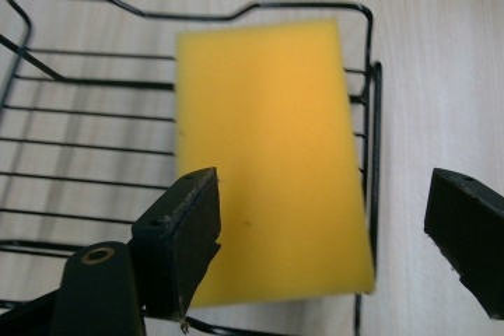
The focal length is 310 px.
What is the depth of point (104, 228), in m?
0.17
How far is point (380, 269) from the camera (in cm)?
16.8
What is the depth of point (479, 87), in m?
0.19
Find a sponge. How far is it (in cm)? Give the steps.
Location: (270, 156)
Edges: (251, 27), (285, 298)
Size in the image = √((285 - 251)² + (298 - 27)²) = 273 px
True size ≈ 11.6 cm
Distance = focal length × true size / size in the image = 310 × 11.6 / 273 = 13.2 cm
